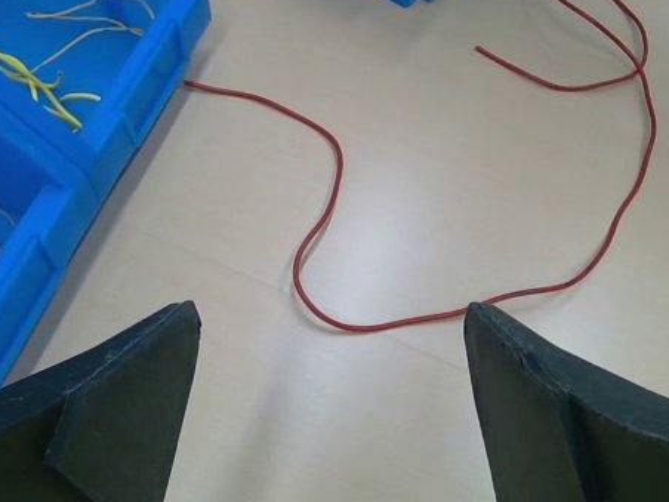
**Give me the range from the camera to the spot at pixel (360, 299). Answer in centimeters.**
Around 33.0 cm.

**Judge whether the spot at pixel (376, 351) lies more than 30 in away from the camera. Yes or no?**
No

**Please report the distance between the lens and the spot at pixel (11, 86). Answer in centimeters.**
I'd estimate 26.2 cm.

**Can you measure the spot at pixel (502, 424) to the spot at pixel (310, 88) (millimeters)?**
About 320 mm apart.

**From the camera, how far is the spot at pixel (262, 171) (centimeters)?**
About 36.4 cm from the camera.

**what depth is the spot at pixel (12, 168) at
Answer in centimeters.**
Somewhere near 28.5 cm.

